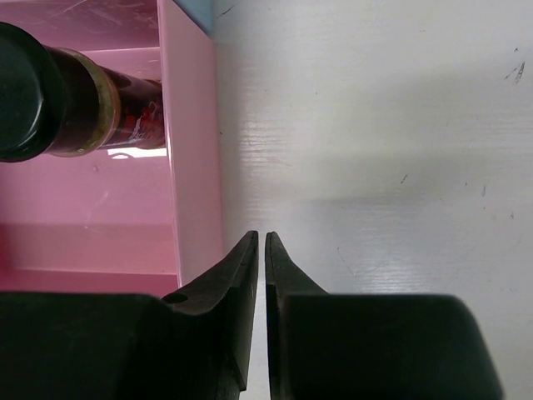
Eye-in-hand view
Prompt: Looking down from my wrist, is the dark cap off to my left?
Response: yes

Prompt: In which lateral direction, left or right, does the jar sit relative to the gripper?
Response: left

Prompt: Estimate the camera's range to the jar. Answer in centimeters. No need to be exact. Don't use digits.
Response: ten centimetres

